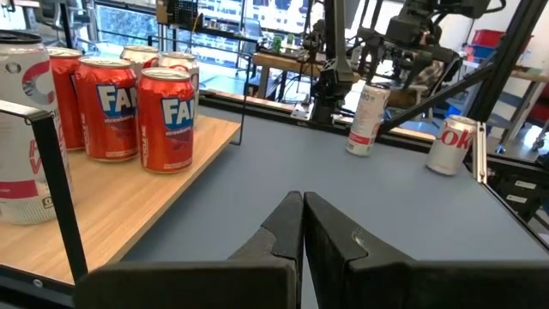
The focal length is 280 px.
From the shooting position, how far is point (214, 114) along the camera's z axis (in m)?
0.714

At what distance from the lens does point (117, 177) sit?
333mm

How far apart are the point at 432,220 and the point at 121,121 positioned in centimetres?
47.6

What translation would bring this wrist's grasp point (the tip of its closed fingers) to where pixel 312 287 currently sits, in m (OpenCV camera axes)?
(0.027, 0.118, 0.181)

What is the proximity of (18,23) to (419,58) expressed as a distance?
321.6cm

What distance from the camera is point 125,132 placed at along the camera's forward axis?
0.344 m

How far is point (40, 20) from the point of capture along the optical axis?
2919 mm

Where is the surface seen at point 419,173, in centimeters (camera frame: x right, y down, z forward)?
(31.1, 3.6, 60.4)

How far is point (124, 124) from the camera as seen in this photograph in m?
0.339

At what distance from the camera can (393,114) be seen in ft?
2.389

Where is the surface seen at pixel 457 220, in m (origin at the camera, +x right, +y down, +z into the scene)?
(0.300, 0.104, 0.457)

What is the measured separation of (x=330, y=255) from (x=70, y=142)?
1.326 ft

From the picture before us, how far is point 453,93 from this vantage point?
2.192 ft

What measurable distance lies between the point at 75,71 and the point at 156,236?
0.211 m

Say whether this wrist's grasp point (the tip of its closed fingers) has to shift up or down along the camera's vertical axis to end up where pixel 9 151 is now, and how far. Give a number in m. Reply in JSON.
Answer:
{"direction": "up", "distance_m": 0.024}

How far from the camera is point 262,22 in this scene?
3.489 m

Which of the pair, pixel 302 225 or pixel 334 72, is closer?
pixel 302 225

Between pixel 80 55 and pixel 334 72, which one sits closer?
pixel 80 55

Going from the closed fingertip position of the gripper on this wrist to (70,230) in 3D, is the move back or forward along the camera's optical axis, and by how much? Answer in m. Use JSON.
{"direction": "forward", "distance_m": 0.067}

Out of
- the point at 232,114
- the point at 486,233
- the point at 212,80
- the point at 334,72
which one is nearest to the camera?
the point at 486,233

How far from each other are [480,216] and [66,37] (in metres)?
4.090

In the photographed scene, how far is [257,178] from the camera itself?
0.475 m

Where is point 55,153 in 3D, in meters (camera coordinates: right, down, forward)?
(-0.122, -0.002, 0.152)

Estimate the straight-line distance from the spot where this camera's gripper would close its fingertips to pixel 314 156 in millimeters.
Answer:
492

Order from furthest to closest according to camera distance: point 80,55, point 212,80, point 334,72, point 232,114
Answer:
point 212,80, point 232,114, point 334,72, point 80,55

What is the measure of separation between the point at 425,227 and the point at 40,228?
474 millimetres

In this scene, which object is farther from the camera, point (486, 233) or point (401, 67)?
point (401, 67)
